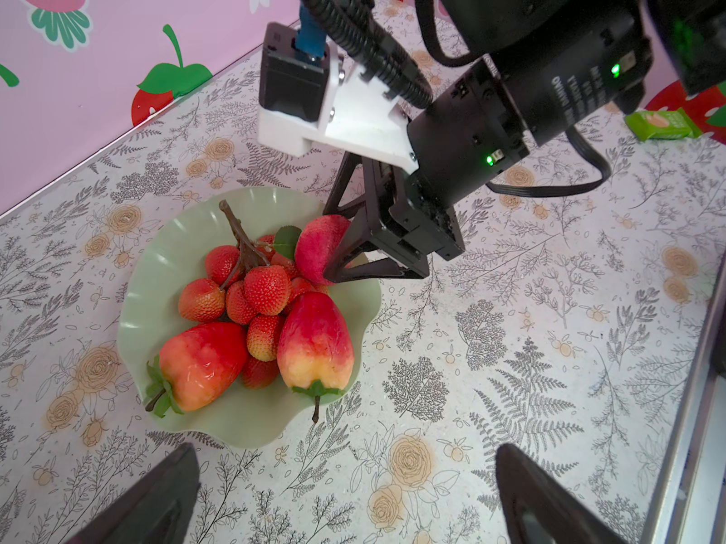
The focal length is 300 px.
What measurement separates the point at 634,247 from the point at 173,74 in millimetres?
651

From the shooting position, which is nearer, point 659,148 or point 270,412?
point 270,412

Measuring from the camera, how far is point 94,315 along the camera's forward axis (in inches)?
12.21

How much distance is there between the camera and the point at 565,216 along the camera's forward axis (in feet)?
1.268

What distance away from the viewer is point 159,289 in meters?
0.272

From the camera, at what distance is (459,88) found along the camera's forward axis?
0.530ft

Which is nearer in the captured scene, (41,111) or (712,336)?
(712,336)

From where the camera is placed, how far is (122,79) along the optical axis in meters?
0.401

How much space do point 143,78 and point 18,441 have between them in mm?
427

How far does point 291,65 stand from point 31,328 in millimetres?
382

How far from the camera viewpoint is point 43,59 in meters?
0.333

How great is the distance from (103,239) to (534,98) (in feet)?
1.438

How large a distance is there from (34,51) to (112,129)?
0.332 ft

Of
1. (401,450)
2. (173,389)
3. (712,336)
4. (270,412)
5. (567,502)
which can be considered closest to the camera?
(567,502)

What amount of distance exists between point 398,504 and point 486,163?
0.256 metres

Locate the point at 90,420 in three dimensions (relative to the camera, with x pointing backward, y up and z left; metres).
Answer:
(-0.268, -0.129, 0.255)

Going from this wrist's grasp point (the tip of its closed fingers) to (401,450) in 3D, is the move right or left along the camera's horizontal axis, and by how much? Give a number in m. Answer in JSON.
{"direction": "right", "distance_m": 0.039}

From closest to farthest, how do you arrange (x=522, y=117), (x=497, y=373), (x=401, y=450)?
(x=522, y=117) < (x=401, y=450) < (x=497, y=373)

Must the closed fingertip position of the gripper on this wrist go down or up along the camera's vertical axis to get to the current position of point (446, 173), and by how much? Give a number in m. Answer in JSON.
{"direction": "up", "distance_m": 0.103}

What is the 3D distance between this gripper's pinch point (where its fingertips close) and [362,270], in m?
0.132

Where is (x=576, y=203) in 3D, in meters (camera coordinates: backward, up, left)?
(-0.395, 0.079, -0.267)

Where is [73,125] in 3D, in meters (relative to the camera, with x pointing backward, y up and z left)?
(-0.381, 0.175, 0.371)

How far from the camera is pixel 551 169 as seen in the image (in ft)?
1.371

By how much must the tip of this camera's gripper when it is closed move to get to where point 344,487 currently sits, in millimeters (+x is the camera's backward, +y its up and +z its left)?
(-164, -120, 12)

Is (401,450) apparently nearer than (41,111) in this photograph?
Yes

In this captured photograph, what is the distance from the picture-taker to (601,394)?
0.299 metres

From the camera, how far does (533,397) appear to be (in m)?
0.294
